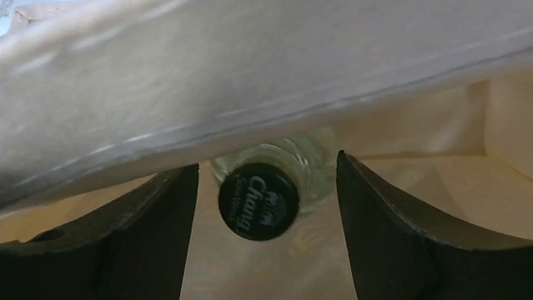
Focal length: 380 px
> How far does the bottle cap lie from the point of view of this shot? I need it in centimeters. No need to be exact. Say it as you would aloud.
Twelve centimetres
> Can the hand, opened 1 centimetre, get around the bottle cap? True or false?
False
